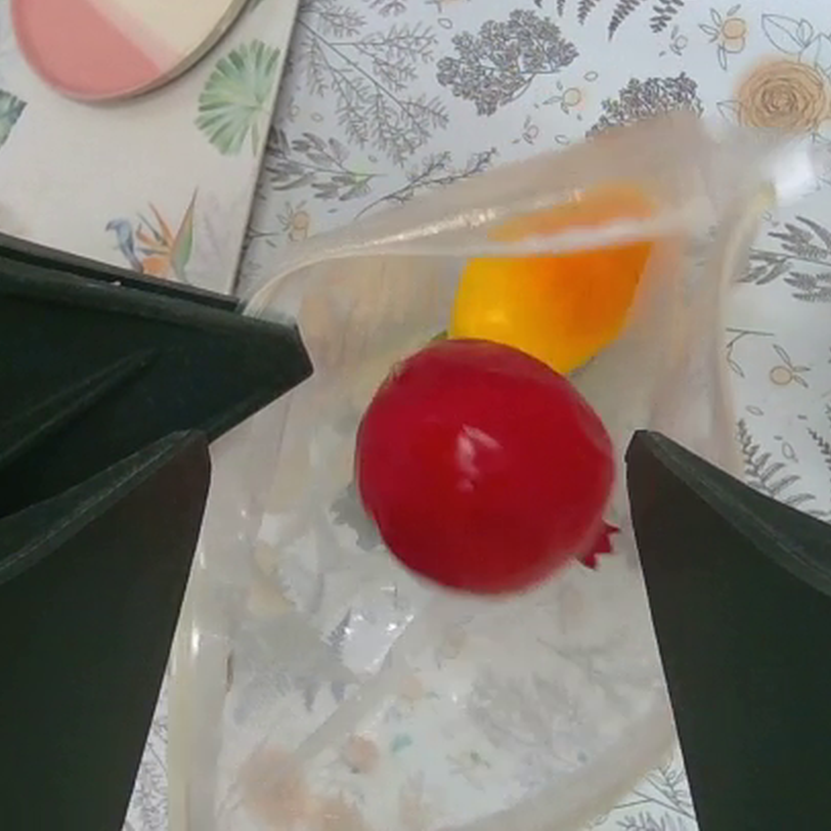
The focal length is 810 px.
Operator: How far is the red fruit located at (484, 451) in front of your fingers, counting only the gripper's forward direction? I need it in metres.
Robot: Roughly 0.024 m
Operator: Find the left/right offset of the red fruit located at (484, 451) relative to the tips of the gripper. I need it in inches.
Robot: 0.6 in right
